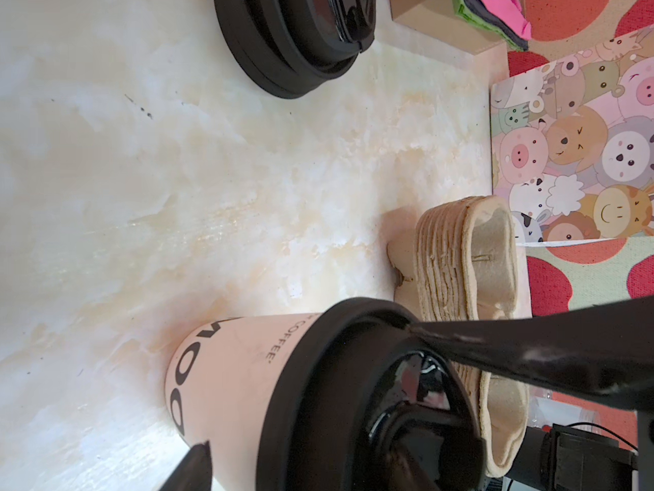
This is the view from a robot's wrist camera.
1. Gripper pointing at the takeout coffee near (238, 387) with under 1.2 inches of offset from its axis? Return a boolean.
true
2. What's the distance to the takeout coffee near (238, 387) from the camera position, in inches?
5 inches
